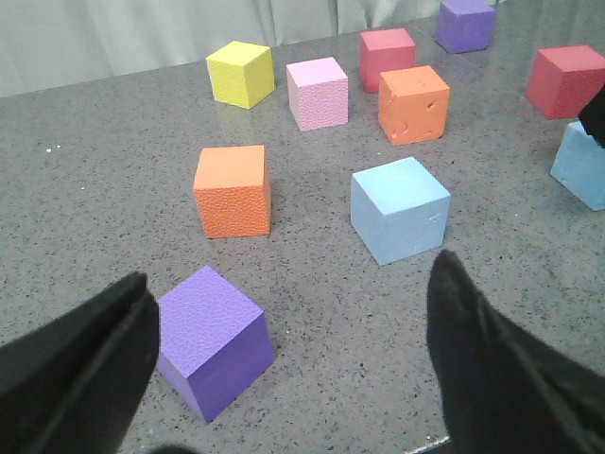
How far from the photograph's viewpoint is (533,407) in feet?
0.239

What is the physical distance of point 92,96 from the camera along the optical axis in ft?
2.165

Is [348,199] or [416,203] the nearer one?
[416,203]

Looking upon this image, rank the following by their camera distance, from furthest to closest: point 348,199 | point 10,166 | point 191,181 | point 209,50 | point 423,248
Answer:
point 209,50
point 10,166
point 191,181
point 348,199
point 423,248

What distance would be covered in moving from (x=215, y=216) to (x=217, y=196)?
0.92 inches

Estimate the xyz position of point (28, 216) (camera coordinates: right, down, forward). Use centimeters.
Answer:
(-27.6, 1.0, 47.0)

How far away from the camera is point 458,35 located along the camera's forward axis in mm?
674

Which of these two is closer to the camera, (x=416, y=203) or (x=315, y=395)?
(x=315, y=395)

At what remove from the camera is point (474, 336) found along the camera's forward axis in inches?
3.55

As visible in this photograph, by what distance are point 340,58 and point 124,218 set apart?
0.417 metres

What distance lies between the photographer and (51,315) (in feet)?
1.227

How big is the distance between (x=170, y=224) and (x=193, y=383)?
0.207 m

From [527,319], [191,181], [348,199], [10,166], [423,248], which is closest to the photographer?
[527,319]

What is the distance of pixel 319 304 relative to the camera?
365mm

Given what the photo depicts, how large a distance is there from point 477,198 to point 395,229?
128 millimetres

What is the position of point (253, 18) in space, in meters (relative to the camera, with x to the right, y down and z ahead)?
(-0.077, -0.290, 0.721)

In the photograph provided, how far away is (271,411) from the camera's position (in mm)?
304

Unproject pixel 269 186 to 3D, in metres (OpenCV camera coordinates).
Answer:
(-0.033, -0.019, 0.451)

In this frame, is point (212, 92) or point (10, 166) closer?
point (10, 166)

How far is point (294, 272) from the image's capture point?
0.391 meters

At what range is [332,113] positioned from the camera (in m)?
0.552

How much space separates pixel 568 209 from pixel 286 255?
26.1 cm

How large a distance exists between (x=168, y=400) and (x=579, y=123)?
412mm
